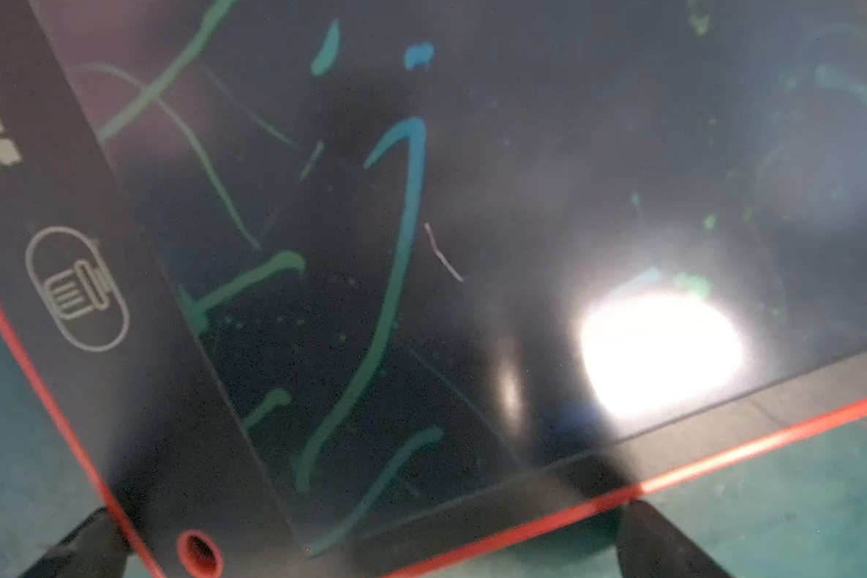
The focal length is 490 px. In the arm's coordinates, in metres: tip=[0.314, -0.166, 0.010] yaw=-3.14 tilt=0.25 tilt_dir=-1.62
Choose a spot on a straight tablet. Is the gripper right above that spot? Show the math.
Straight tablet: at (438, 99)
Going straight down, the gripper lands at: (373, 505)
Offset right in the picture ≈ 0.010 m
Offset up in the picture ≈ 0.072 m
Picture right, in the arm's axes = (cos(yaw), sin(yaw)) = (cos(-3.14), sin(-3.14)) = (-1.000, -0.002)
Picture up, in the arm's axes = (-sin(yaw), cos(yaw)) = (0.002, -1.000)
Move = offset right × picture right + offset up × picture up = 0.010 × (-1.000, -0.002) + 0.072 × (0.002, -1.000) = (-0.010, -0.072) m
Goal = tip + move = (0.314, -0.166) + (-0.010, -0.072) = (0.304, -0.238) m
Distance to move = √((-0.010)² + (-0.072)²) = 0.073 m
Lined up (within 0.02 m)? 0.073 ≥ 0.02, so no
